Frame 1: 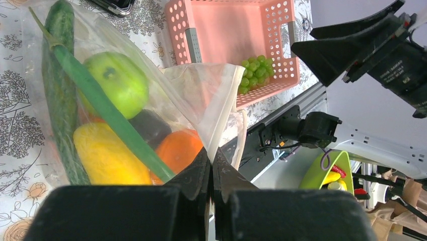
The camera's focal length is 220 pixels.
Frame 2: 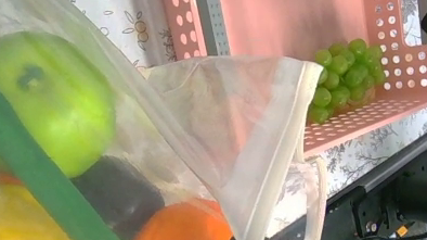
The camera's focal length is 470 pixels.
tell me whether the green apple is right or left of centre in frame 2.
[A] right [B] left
B

